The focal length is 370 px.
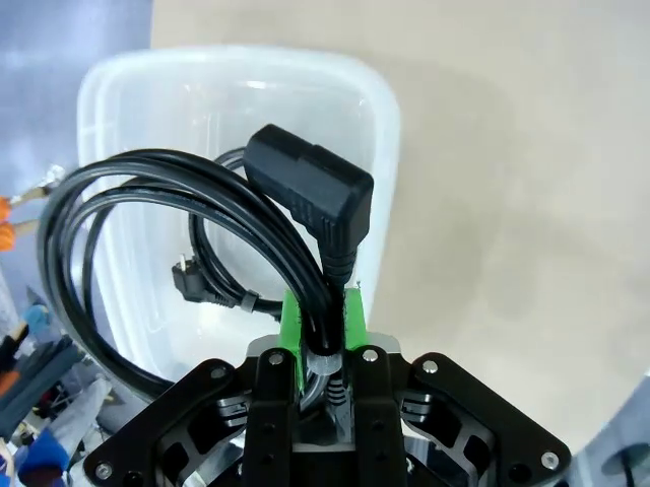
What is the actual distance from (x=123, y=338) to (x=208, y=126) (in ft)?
0.688

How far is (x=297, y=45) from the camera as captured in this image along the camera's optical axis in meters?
0.257

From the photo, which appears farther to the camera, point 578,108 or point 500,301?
point 500,301

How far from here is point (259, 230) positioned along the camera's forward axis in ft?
0.409

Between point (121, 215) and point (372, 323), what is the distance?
25.1cm

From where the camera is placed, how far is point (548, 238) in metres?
0.271

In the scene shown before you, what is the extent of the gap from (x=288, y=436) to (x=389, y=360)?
0.044m

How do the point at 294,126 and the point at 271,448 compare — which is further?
the point at 294,126

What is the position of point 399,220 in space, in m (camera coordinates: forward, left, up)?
(0.302, -0.063, 0.024)

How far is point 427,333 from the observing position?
344 mm

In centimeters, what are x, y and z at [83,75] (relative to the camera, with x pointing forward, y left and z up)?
(130.7, 111.1, 80.5)

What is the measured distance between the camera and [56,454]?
5.861 ft

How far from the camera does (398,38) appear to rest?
0.237 meters

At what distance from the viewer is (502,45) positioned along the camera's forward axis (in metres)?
0.217

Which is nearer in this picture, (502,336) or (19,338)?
(502,336)

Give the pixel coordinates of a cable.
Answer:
(304, 188)

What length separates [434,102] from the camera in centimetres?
25.2

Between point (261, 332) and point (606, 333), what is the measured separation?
36.7cm
